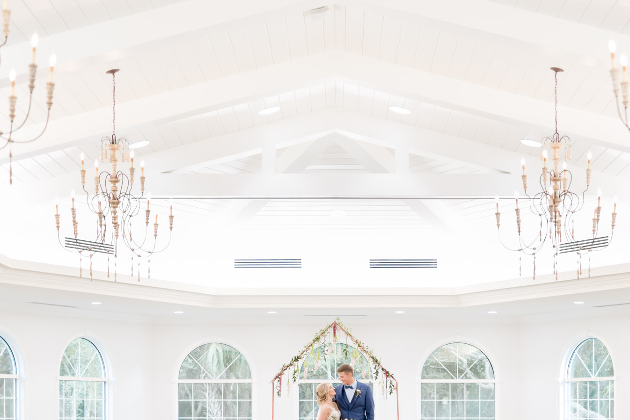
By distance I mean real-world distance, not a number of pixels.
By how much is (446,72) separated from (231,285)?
6.58m

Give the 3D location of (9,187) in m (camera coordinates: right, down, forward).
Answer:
(-4.01, -0.29, 11.70)

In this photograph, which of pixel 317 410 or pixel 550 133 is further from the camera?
pixel 317 410

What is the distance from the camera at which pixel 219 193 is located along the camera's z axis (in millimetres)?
12109

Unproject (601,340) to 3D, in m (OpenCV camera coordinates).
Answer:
(4.99, 2.28, 15.18)

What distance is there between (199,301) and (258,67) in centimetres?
546

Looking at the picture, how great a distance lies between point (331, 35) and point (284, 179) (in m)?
2.49

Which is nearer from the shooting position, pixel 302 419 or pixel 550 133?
pixel 550 133

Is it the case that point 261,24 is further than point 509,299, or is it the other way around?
point 509,299

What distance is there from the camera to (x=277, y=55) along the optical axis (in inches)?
414

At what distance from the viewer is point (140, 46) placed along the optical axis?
8468 mm

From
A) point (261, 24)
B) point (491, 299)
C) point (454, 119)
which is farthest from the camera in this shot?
point (491, 299)

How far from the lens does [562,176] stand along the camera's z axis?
26.0 ft

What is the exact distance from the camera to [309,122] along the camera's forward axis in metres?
12.6

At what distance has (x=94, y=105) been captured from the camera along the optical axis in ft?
34.2

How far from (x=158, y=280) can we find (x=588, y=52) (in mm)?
7997

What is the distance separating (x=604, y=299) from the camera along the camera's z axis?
543 inches

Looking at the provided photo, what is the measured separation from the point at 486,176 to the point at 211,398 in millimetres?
7275

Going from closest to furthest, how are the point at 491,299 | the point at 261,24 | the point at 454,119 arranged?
the point at 261,24 < the point at 454,119 < the point at 491,299

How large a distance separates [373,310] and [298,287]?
1507 mm

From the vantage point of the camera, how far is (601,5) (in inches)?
311

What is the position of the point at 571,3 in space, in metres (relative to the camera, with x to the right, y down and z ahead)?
(2.33, -1.87, 8.04)

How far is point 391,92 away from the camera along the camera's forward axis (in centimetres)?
1059
